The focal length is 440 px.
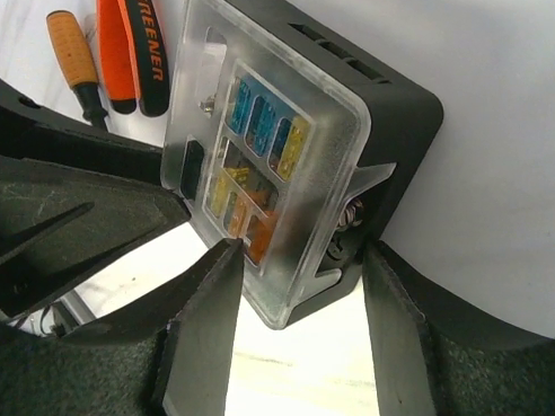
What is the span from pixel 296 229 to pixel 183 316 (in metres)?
0.050

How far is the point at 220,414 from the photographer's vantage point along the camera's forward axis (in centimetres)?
11.4

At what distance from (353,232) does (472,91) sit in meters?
0.052

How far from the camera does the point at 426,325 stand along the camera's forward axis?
0.077 metres

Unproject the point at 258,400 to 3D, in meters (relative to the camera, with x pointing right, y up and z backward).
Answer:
(-0.009, -0.101, -0.235)

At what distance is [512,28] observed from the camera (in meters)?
0.102

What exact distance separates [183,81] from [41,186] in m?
0.063

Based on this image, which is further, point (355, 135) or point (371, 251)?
point (371, 251)

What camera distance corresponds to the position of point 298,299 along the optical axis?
13.4 cm

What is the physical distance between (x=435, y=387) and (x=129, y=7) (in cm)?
22.4

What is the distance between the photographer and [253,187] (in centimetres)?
13.8

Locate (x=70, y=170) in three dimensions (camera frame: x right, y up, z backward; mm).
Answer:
(-76, 14, -167)

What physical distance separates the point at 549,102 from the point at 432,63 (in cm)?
3.4

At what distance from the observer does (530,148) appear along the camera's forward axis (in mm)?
105

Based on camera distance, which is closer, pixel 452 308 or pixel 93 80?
pixel 452 308

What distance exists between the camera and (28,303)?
0.580ft

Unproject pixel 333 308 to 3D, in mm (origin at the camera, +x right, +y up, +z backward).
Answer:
(22, -39, -175)

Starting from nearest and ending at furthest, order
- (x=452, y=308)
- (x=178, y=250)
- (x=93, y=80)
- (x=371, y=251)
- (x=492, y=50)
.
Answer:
(x=452, y=308), (x=492, y=50), (x=371, y=251), (x=178, y=250), (x=93, y=80)

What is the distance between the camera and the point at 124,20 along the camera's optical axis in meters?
0.226

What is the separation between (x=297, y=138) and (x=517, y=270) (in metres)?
0.069

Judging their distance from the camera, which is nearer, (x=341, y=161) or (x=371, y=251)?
(x=341, y=161)

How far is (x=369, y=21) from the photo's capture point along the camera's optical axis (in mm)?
135

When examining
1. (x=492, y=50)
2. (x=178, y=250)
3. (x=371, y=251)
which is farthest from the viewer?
(x=178, y=250)
